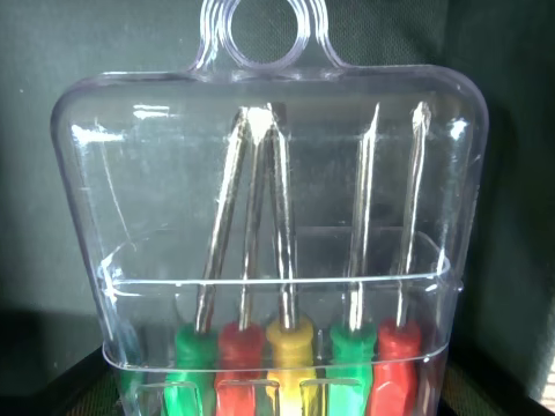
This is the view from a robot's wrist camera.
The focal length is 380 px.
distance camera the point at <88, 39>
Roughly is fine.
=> 5 inches
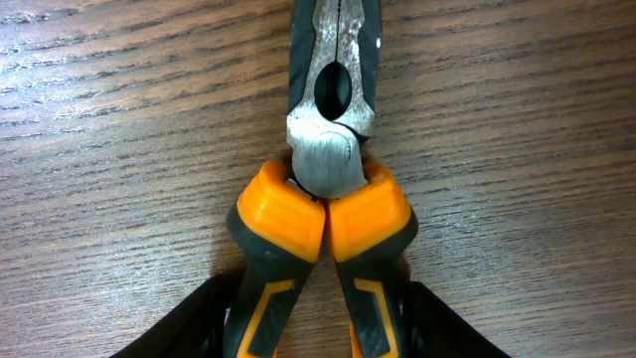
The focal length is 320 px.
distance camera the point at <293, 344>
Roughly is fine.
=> 4 inches
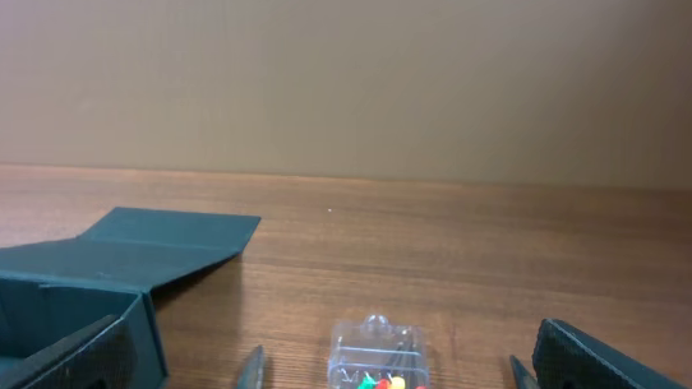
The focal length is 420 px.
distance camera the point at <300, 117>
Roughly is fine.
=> 24 inches
